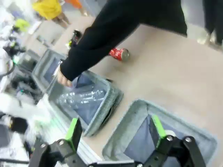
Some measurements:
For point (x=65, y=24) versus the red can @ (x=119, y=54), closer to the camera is the red can @ (x=119, y=54).
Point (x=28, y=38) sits 186.3 centimeters from the camera.
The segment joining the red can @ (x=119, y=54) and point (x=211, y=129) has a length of 43.5 centimeters.
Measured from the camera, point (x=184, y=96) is 37.1 centimeters away.
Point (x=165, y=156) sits 8.1 centimeters from the camera.
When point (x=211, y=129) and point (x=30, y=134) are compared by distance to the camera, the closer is point (x=211, y=129).
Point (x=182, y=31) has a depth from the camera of 58.1 centimeters.
